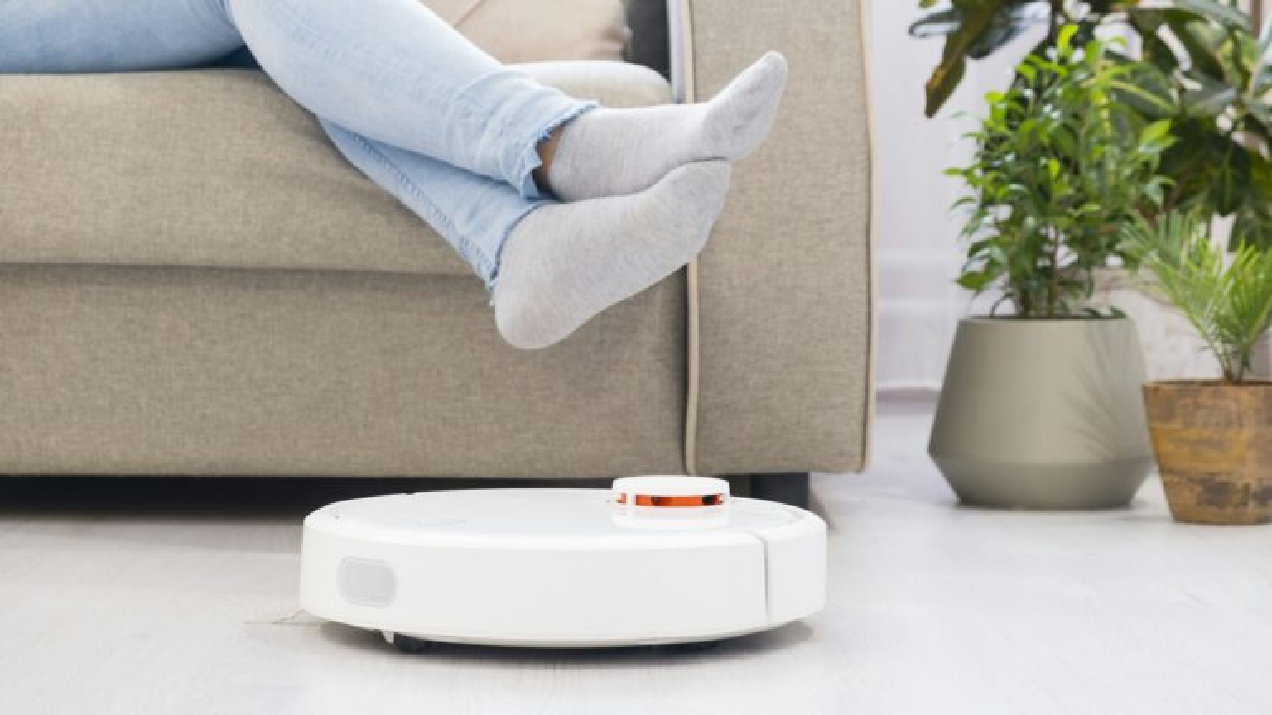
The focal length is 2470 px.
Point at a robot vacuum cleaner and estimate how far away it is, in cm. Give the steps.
Pixel: (563, 566)
Edges: (300, 566), (822, 561)
Size in the image = sqrt((822 - 300)^2 + (566 - 561)^2) = 522 px
True size ≈ 38.7 cm
Distance = focal length * true size / size in the image = 2470 * 38.7 / 522 = 183.1 cm
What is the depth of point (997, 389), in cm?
259.7
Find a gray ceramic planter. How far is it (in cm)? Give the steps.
Pixel: (1044, 414)
Edges: (936, 417), (1143, 411)
Size in the image = sqrt((1143 - 936)^2 + (417 - 411)^2) = 207 px
True size ≈ 21.7 cm
Distance = focal length * true size / size in the image = 2470 * 21.7 / 207 = 258.9 cm
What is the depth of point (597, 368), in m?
2.391
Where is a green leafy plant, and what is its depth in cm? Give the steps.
Pixel: (1059, 177)
Edges: (1016, 313), (1098, 42)
Size in the image = sqrt((1098 - 1016)^2 + (313 - 42)^2) = 283 px
True size ≈ 30.0 cm
Distance = focal length * true size / size in the image = 2470 * 30.0 / 283 = 261.8 cm
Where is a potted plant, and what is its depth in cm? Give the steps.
Pixel: (1042, 267)
Edges: (1032, 505), (1072, 25)
Size in the image = sqrt((1072 - 1032)^2 + (505 - 25)^2) = 482 px
True size ≈ 50.6 cm
Distance = focal length * true size / size in the image = 2470 * 50.6 / 482 = 259.3 cm
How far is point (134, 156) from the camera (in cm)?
232.8
